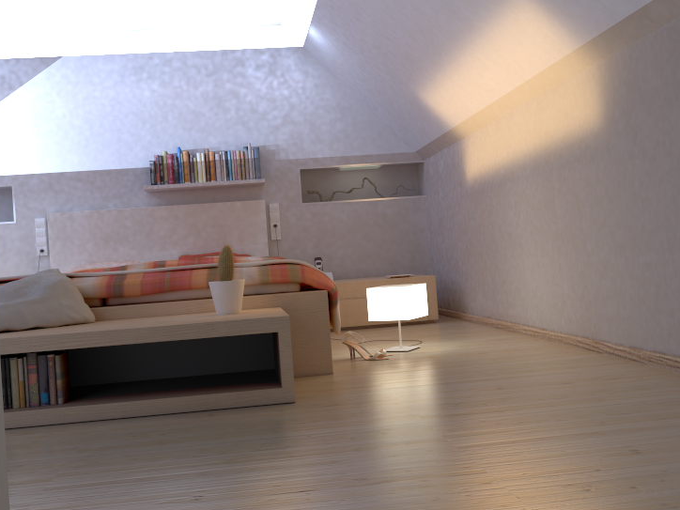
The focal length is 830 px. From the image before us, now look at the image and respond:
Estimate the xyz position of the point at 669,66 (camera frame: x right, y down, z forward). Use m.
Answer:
(1.17, -0.67, 2.95)

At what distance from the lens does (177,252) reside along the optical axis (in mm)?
6392

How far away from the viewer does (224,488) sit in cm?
186

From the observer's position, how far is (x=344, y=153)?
21.9 ft

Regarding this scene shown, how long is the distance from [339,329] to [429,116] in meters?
2.49

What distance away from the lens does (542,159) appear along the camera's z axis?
4.20 metres

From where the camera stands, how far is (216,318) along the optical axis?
3.04 meters

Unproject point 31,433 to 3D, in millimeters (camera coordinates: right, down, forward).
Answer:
(-998, 577, 2698)

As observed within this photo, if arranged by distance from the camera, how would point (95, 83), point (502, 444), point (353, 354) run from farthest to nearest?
point (95, 83)
point (353, 354)
point (502, 444)

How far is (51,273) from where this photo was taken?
347 centimetres

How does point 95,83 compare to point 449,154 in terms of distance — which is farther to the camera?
point 95,83

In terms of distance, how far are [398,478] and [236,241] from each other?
4730 mm

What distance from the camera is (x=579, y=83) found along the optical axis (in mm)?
3701

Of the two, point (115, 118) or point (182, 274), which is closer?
point (182, 274)

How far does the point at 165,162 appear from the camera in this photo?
6.32 meters

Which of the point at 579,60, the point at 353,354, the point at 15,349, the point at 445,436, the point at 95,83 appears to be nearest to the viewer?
the point at 445,436

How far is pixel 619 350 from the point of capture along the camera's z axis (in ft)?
11.4

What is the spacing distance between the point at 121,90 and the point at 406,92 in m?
2.30

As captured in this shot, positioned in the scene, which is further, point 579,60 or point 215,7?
point 215,7

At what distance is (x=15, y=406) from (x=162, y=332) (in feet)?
1.88

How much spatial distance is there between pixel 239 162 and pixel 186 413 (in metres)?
3.73

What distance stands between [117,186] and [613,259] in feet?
13.6

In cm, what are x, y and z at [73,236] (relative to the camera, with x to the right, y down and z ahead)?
(-202, -14, 630)
